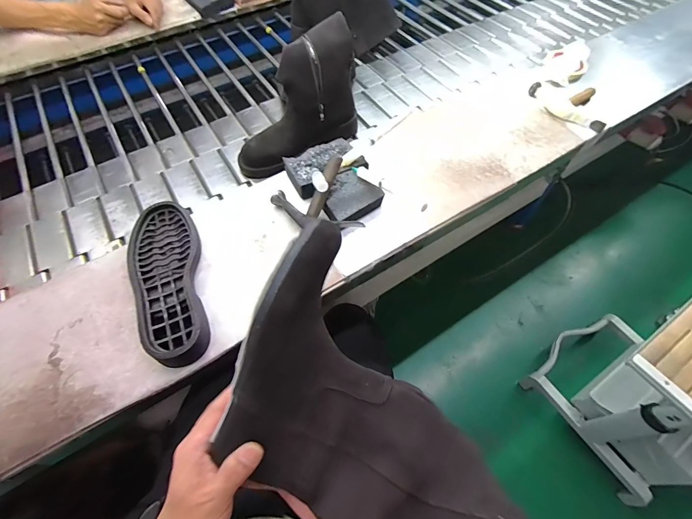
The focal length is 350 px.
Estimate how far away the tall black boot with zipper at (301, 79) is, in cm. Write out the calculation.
Edges: (339, 11), (267, 177)
Physical size ≈ 35.3 cm
Size in pixels = √((339 - 267)² + (177 - 11)²) = 181 px
Depth = focal length × physical size / size in pixels = 350 × 35.3 / 181 = 68.3 cm
